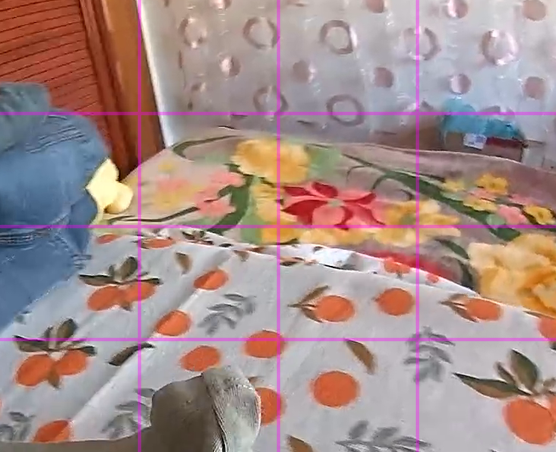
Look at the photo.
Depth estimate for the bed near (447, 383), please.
approx. 17.4 centimetres

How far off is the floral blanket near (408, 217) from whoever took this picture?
approx. 89.3 centimetres

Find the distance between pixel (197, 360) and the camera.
approx. 19.5 centimetres

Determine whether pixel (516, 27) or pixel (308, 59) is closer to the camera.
pixel (516, 27)

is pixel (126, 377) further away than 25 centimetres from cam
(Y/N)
N

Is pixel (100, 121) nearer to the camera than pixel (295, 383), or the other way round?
pixel (295, 383)

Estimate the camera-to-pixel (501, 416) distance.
approx. 15.7 centimetres

